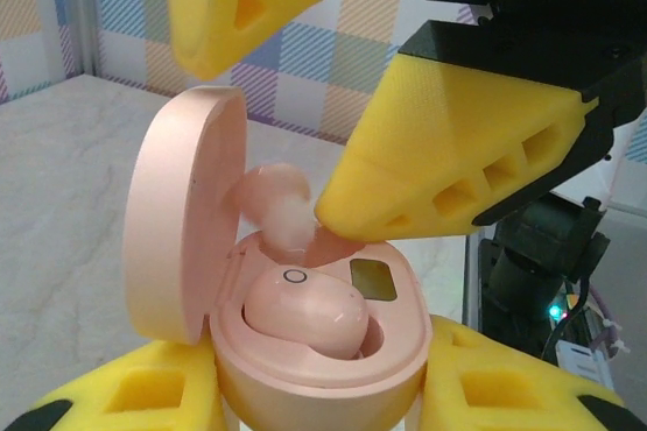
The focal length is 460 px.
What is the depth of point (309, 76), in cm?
77.3
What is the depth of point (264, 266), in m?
0.09
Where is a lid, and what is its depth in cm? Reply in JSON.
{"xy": [181, 210], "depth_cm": 5.6}
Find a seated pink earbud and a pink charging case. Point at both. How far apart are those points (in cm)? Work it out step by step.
Seated pink earbud: at (300, 305), depth: about 7.2 cm
Pink charging case: at (308, 401), depth: about 6.3 cm
Gap across the image: about 1.1 cm
Depth gap = 7.2 - 6.3 = 0.9 cm
Distance = sqrt(gap across the image^2 + depth gap^2) = sqrt(1.1^2 + 0.9^2) = 1.4 cm
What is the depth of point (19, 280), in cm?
41.3
